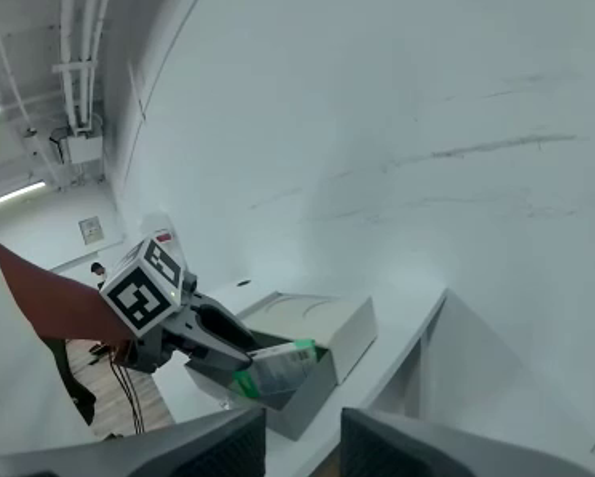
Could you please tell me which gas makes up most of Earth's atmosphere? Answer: Nitrogen
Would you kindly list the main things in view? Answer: In view are a gripper with black-and-white markers, an open grey box, a small white and green package, a white surface, a scuffed white wall, a person in the background, and ceiling pipes.
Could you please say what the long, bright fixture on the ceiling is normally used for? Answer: It is normally used to light up a room.
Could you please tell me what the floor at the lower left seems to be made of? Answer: The floor appears to be made of wood or a wood-look material.
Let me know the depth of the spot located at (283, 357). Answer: Around 26.9 cm.
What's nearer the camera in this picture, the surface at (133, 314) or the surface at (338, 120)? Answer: The surface at (133, 314).
